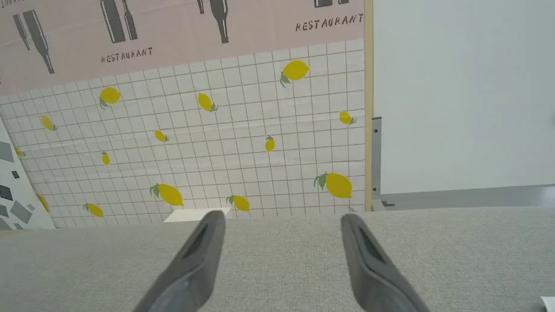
Where would the lemon-print grid fence be in the camera's coordinate system (x right, y up, z backward)? Give x, y, z in mm. (-186, 101, -972)
xyz of the pink sign relative to the camera, in mm, axes x right, y up, z backward. (-639, 492, -871)
